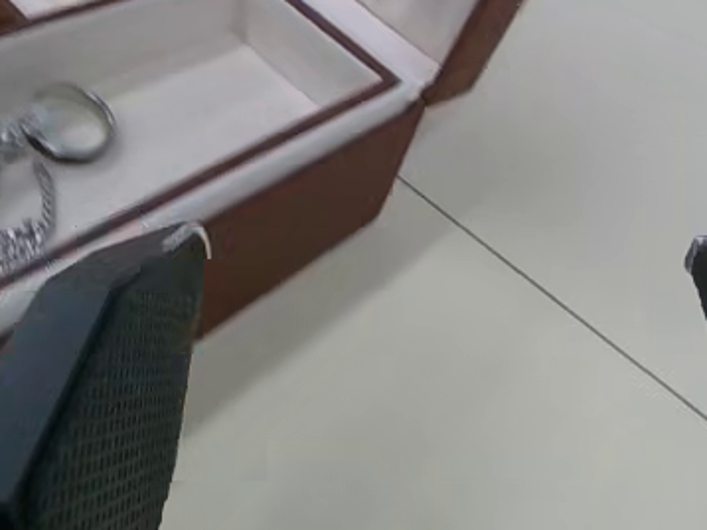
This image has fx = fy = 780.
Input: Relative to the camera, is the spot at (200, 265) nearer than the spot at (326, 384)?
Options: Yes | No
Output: Yes
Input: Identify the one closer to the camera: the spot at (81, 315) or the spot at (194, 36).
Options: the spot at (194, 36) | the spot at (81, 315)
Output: the spot at (81, 315)
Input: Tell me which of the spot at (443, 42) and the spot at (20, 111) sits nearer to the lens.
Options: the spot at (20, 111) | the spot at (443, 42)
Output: the spot at (20, 111)
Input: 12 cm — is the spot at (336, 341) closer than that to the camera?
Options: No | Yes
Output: No
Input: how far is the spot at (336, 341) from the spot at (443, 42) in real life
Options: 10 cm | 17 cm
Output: 10 cm
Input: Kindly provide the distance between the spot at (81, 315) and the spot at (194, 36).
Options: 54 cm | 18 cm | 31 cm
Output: 18 cm
